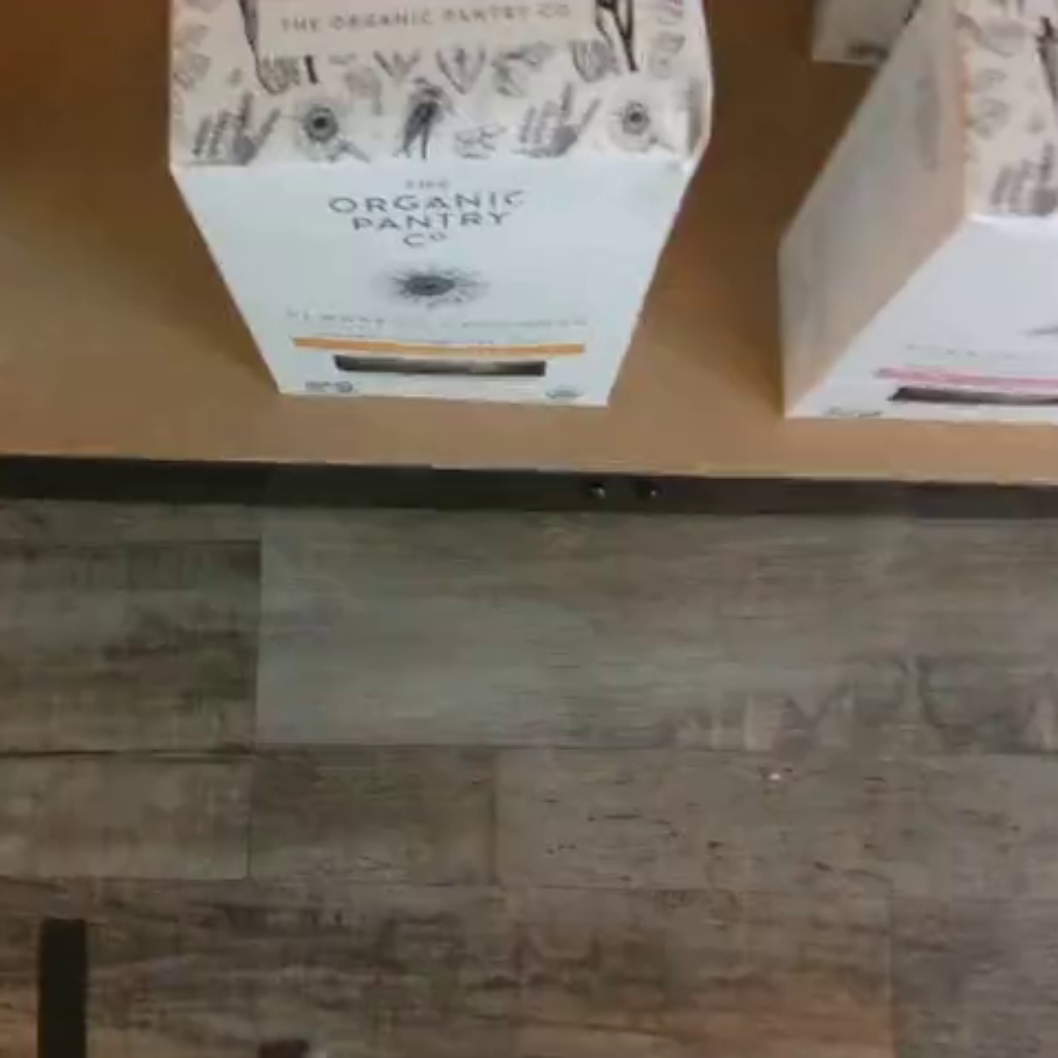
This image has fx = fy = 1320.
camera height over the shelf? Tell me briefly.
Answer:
The camera is at 46.6 cm.
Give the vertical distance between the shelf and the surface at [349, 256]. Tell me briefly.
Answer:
Its height is 13.4 cm.
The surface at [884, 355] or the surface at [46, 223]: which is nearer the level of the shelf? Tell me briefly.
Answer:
It's the surface at [46, 223].
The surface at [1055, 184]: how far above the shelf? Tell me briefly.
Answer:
It's 18.1 cm up.
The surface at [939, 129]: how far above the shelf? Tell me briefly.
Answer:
It's 16.8 cm up.
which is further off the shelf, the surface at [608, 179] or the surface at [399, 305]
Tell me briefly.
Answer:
The surface at [608, 179] is higher.
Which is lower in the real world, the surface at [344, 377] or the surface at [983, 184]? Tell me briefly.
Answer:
It's the surface at [344, 377].
